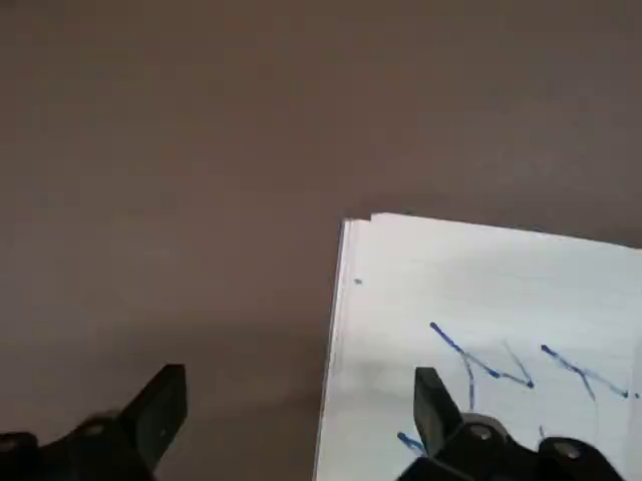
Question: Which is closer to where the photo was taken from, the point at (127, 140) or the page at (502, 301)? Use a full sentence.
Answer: Between the point at (127, 140) and the page at (502, 301), the lens is nearest to the page at (502, 301).

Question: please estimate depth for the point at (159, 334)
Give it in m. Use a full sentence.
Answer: The point at (159, 334) lies at roughly 0.233 metres from the camera.

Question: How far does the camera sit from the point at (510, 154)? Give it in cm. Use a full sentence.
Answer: From the viewpoint of this photo, the point at (510, 154) is 21.1 centimetres away.

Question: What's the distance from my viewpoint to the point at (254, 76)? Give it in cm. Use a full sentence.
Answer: The camera is separated from the point at (254, 76) by 23.2 centimetres.

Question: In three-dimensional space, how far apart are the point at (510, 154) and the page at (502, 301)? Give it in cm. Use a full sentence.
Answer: distance from the point at (510, 154) to the page at (502, 301) is roughly 8.0 centimetres

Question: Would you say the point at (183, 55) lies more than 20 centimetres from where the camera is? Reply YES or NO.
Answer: YES

